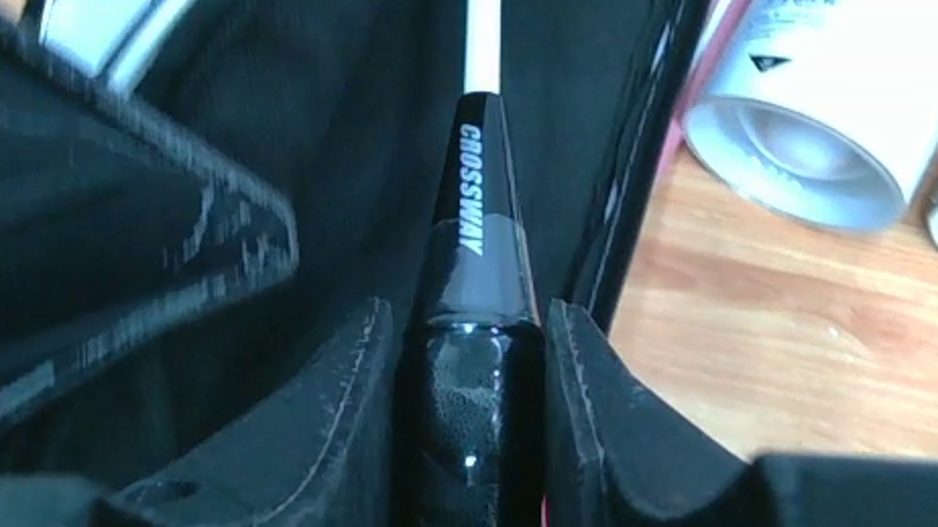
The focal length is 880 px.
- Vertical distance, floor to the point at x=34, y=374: 15.7cm
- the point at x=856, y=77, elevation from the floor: 6.2cm
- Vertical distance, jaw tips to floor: 12.1cm
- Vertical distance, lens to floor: 27.0cm
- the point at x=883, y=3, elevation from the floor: 6.1cm
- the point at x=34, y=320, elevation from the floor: 15.6cm
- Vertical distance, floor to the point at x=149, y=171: 14.9cm
